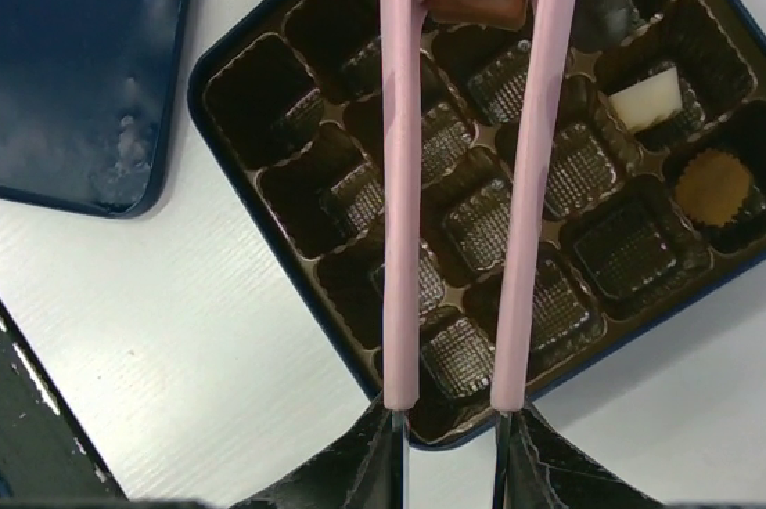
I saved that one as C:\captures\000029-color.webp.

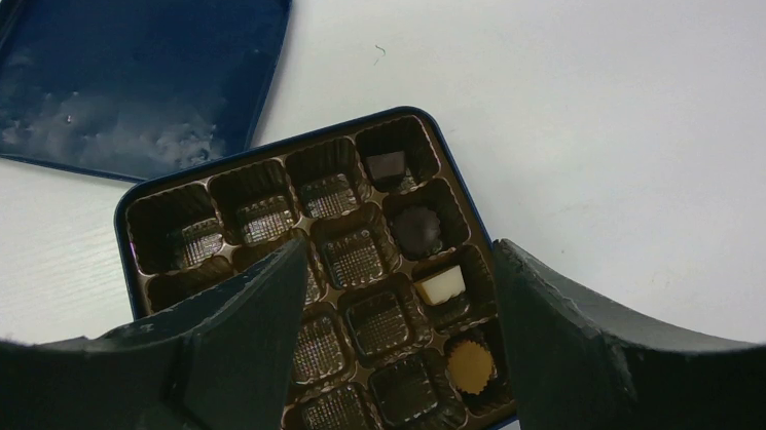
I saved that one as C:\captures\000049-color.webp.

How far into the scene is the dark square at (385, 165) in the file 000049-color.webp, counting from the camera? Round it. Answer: Approx. 28 cm
